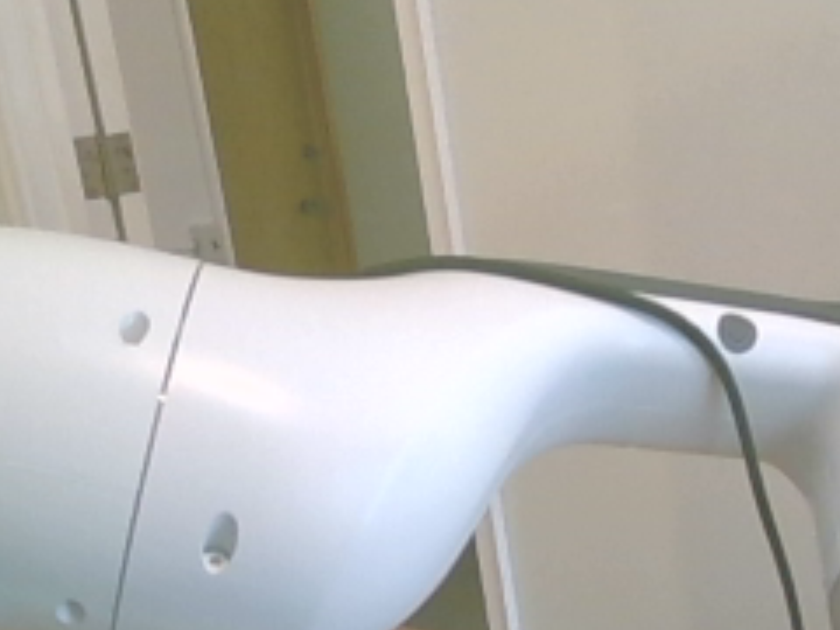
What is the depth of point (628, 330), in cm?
43.4
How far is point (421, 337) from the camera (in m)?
0.37
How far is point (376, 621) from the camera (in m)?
0.36
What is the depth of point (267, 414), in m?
0.33
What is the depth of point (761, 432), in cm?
47.9
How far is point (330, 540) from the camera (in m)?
0.33
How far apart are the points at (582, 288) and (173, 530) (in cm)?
16.3
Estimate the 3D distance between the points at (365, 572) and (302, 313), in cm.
6.7
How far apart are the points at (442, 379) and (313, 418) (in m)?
0.04
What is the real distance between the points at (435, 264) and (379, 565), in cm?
11.6
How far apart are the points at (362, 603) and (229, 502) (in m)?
0.04
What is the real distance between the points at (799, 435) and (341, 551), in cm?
20.1
